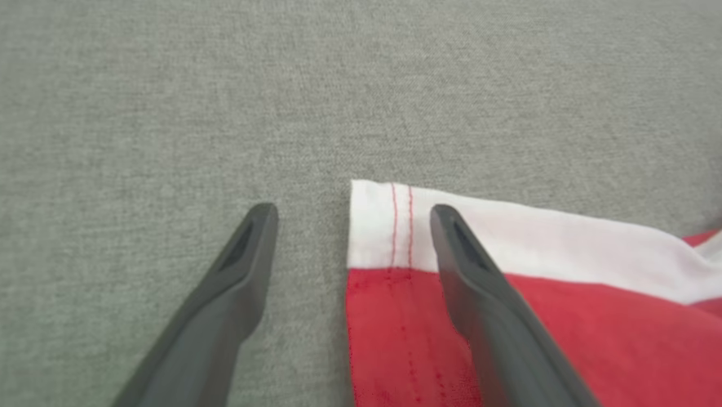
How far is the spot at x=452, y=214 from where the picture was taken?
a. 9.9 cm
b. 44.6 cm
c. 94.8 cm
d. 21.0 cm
a
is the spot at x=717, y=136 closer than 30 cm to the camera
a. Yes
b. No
a
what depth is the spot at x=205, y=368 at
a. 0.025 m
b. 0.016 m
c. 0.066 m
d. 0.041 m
c
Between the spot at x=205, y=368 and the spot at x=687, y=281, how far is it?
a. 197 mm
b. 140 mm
b
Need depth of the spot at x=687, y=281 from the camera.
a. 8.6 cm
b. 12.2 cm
b
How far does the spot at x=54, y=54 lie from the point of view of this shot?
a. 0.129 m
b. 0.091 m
a
